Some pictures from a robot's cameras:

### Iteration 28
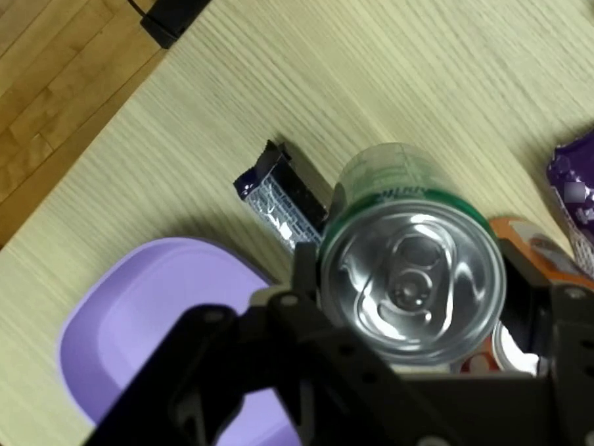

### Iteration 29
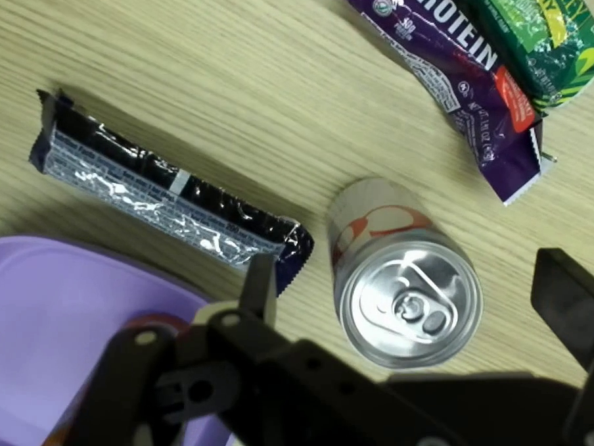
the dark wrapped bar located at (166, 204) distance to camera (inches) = 10.1
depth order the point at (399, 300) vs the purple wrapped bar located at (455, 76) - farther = purple wrapped bar located at (455, 76)
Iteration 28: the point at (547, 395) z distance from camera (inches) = 3.4
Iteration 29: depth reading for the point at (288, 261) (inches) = 10.5
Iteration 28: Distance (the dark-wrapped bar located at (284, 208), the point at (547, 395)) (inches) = 8.8
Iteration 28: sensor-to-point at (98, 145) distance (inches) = 13.1
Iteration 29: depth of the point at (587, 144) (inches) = 10.4
